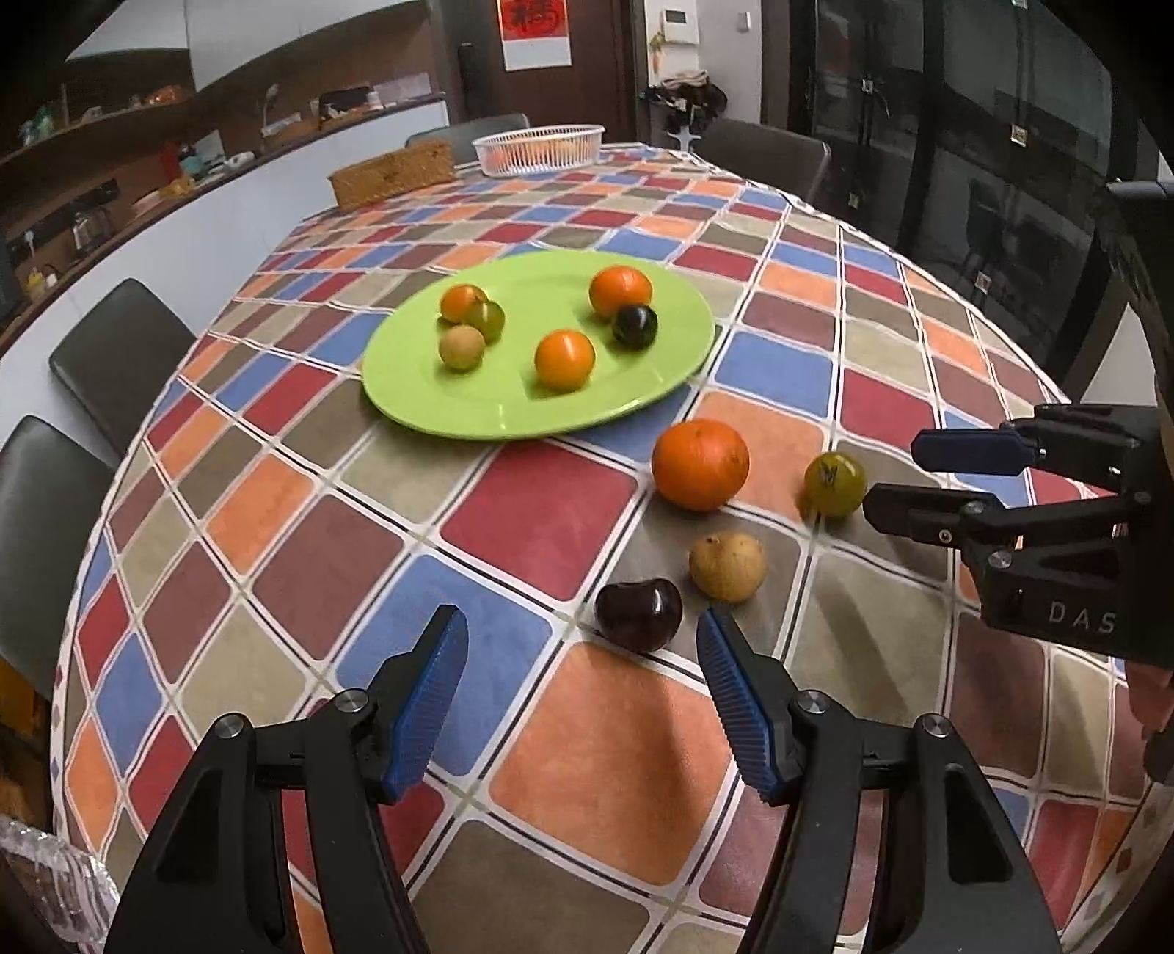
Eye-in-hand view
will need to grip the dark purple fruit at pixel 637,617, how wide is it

The span of the dark purple fruit at pixel 637,617 from edge to edge is 2.8 centimetres.

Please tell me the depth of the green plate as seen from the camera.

The distance from the camera to the green plate is 22.5 centimetres.

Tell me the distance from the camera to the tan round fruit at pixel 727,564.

The distance from the camera to the tan round fruit at pixel 727,564 is 14.7 centimetres.

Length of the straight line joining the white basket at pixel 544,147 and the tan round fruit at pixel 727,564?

The distance from the white basket at pixel 544,147 to the tan round fruit at pixel 727,564 is 83.4 centimetres.

